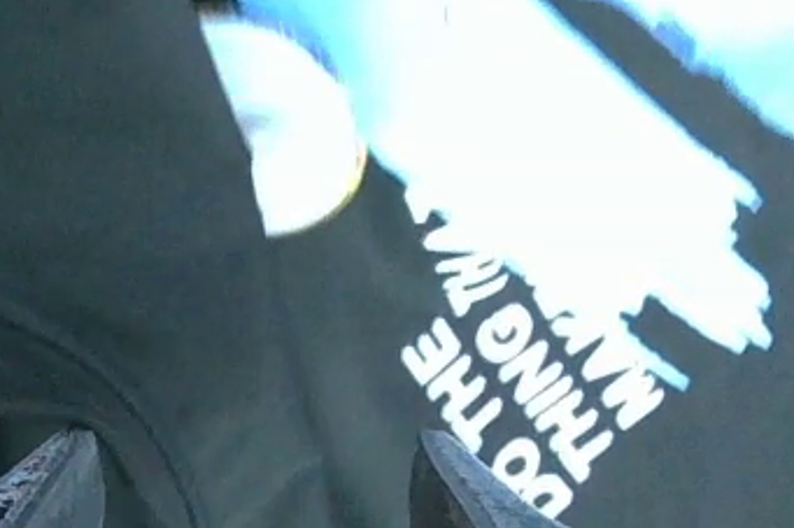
How big is the brooch along its longest side? Tell me briefly. 0.034 m.
Where along the depth axis is the brooch, counting from the camera? Tell me briefly. Approximately 0.167 m.
